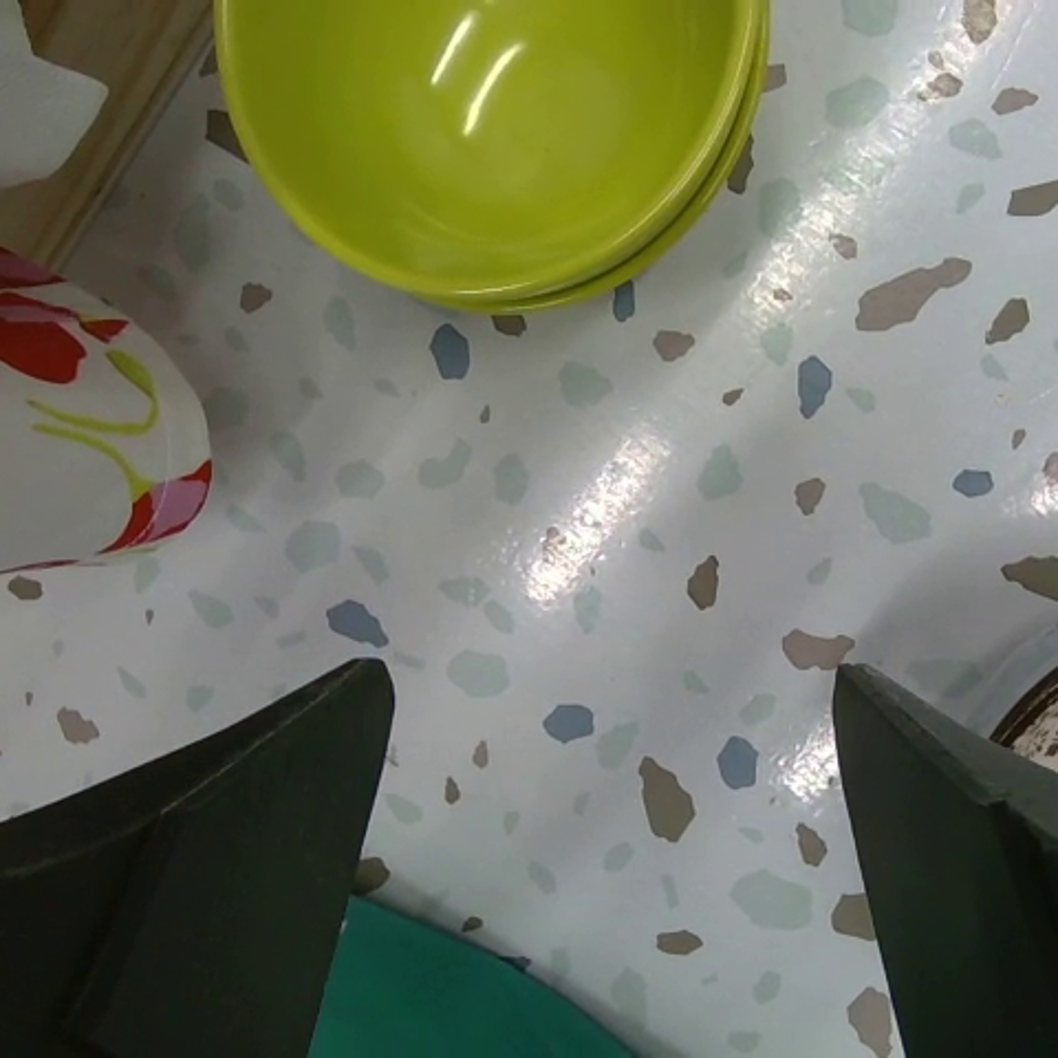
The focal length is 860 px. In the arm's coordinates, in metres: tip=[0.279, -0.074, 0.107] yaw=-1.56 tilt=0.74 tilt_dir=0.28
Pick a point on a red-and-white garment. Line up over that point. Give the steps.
Red-and-white garment: at (49, 422)
Spot straight below the gripper: (704, 578)
Error right in the picture ≈ -0.111 m
Error up in the picture ≈ 0.043 m
Picture right, in the arm's axes = (cos(yaw), sin(yaw)) = (cos(-1.56), sin(-1.56)) = (0.011, -1.000)
Picture up, in the arm's axes = (-sin(yaw), cos(yaw)) = (1.000, 0.011)
Move = error right · picture right + error up · picture up = -0.111 · (0.011, -1.000) + 0.043 · (1.000, 0.011) = (0.042, 0.111) m
Goal = tip + move = (0.279, -0.074) + (0.042, 0.111) = (0.321, 0.037) m
Distance to move = √(0.042² + 0.111²) = 0.119 m
Lined up before the move (within 0.02 m)? 0.119 ≥ 0.02, so no
